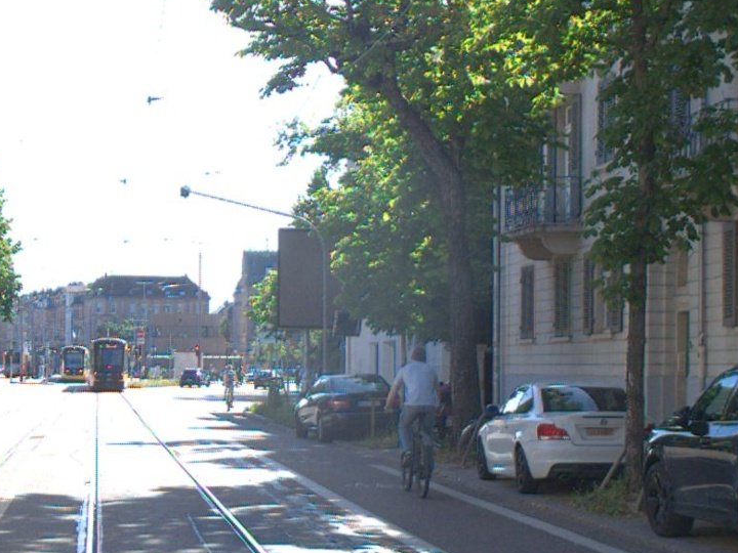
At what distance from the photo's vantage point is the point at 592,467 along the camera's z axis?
20.9 meters

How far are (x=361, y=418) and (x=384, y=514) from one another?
750 inches

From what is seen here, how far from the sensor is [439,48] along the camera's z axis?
2588cm

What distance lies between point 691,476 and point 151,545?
5.07 m

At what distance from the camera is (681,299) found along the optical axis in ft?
104

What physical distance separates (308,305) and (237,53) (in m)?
25.9

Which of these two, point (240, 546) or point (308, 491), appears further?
point (308, 491)

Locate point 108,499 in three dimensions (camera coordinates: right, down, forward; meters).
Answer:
(-3.04, 2.50, 19.18)

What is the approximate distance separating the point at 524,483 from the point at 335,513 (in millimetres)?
4367

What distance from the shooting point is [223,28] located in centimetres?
2959

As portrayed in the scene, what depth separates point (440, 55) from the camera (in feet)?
89.4

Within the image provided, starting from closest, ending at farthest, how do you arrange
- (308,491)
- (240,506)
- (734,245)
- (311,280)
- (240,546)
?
(240,546), (240,506), (308,491), (734,245), (311,280)

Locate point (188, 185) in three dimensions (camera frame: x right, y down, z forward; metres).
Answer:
(-5.08, -2.45, 46.51)

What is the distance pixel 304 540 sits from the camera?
589 inches

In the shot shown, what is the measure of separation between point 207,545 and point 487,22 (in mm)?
8284

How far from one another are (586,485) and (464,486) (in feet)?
5.29

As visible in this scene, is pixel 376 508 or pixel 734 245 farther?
pixel 734 245

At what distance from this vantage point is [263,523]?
16385 mm

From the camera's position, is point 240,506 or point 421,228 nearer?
point 240,506

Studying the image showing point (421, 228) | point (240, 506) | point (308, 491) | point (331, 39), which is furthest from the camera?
point (421, 228)

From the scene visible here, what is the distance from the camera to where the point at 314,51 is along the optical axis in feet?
87.7

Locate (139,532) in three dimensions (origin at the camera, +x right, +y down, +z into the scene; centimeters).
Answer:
(-214, 229, 1538)

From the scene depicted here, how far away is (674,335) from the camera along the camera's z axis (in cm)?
3208
